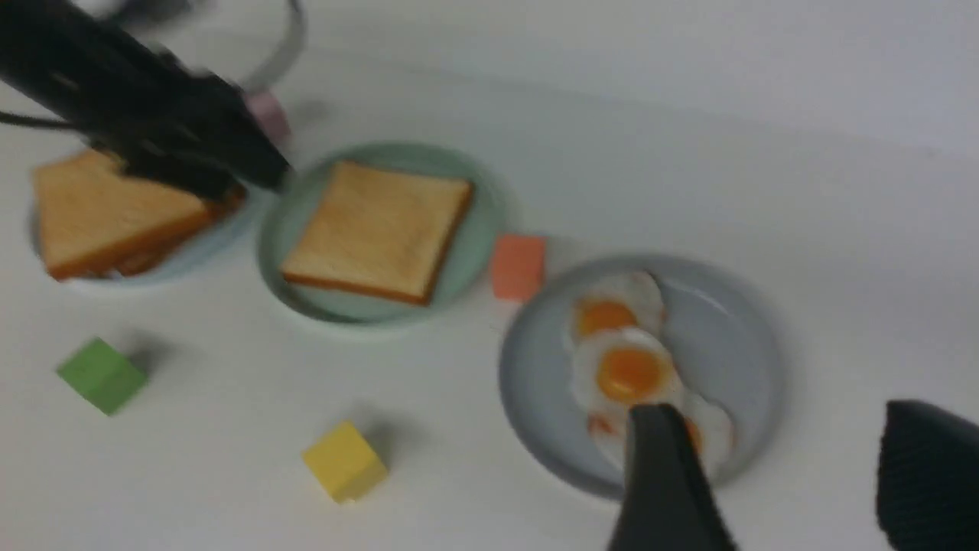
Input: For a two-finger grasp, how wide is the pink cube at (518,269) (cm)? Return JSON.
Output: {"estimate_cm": 4}
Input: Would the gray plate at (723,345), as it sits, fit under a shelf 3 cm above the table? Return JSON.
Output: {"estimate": true}
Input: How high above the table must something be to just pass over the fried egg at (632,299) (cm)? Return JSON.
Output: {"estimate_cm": 2}
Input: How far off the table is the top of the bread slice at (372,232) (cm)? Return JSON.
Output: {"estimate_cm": 3}
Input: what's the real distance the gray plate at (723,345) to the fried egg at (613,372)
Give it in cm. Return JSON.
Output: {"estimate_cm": 9}
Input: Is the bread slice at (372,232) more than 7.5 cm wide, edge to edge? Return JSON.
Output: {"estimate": true}
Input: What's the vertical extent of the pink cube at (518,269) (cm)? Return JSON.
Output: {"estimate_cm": 4}
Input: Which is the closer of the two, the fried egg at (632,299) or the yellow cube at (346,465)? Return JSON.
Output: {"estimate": "yellow cube"}
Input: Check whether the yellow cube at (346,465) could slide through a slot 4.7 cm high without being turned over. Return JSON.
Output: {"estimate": true}
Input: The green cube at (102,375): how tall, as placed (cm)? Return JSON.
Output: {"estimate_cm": 4}
